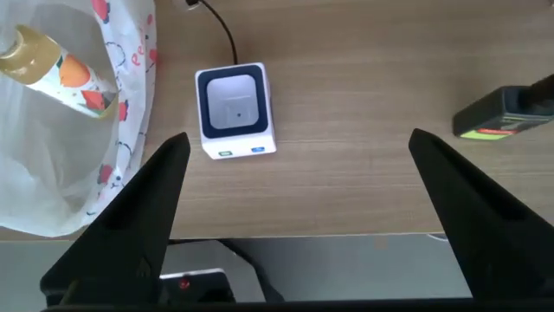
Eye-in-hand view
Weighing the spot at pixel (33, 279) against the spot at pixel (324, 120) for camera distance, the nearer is the spot at pixel (324, 120).
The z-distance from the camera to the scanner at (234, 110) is 36.3 centimeters.
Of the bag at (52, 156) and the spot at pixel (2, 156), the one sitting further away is the bag at (52, 156).
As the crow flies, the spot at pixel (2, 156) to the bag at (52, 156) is 6.3 centimeters.
